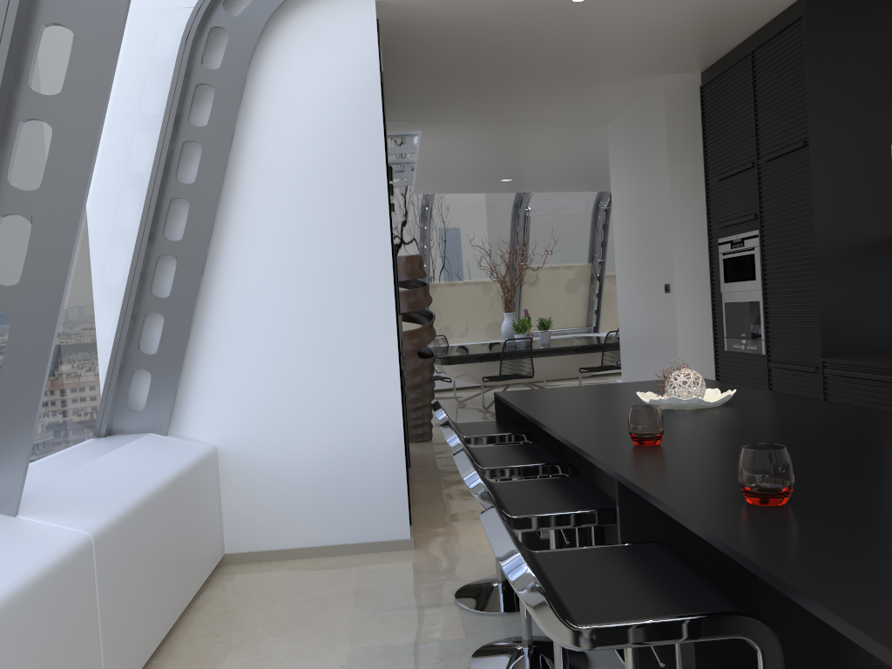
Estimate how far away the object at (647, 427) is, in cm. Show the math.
Edges: (645, 403), (645, 445)
Actual size ~ 11.4 cm
Size in pixels = 445 - 403 = 42 px
Focal length ~ 770 px
Distance from the camera = focal length * actual size / size in pixels = 770 * 11.4 / 42 = 209.0 cm
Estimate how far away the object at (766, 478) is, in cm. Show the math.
Edges: (766, 443), (766, 506)
Actual size ~ 11.7 cm
Size in pixels = 506 - 443 = 63 px
Distance from the camera = focal length * actual size / size in pixels = 770 * 11.7 / 63 = 143.0 cm
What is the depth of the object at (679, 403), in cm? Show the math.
Edges: (638, 396), (735, 392)
Actual size ~ 35.5 cm
Size in pixels = sqrt((735 - 638)**2 + (396 - 392)**2) = 97 px
Distance from the camera = focal length * actual size / size in pixels = 770 * 35.5 / 97 = 281.8 cm
